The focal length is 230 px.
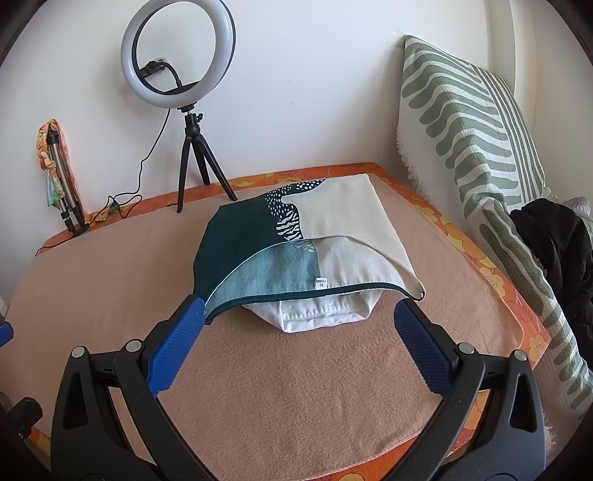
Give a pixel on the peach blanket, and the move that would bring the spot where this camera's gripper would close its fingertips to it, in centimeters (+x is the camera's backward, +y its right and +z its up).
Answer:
(297, 389), offset (-5.6, -0.2, -11.5)

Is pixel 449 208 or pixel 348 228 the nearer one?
pixel 348 228

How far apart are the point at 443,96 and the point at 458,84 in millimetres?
91

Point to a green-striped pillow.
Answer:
[482, 148]

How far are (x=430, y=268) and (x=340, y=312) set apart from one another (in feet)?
0.543

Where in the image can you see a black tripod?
[185, 111]

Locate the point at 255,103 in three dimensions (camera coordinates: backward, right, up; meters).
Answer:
(-0.461, -0.100, 0.304)

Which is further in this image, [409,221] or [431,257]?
[409,221]

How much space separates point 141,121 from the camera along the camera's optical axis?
0.395 m

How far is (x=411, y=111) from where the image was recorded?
0.470 meters

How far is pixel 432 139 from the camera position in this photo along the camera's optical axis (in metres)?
0.456

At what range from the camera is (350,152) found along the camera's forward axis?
60.2 centimetres

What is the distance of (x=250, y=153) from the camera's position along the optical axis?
0.536 m

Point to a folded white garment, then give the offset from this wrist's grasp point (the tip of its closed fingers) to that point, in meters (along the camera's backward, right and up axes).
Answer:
(319, 313), offset (-0.108, 0.022, -0.050)

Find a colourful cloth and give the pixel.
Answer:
(52, 190)

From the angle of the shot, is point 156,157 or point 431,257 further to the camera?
point 156,157

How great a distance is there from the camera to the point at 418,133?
1.569ft

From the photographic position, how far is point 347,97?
0.499 m

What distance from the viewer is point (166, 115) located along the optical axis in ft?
1.351

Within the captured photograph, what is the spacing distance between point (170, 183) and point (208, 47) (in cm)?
35.3

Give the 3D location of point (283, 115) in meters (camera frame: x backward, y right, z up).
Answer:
(-0.498, -0.035, 0.285)

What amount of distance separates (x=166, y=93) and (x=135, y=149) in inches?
7.65
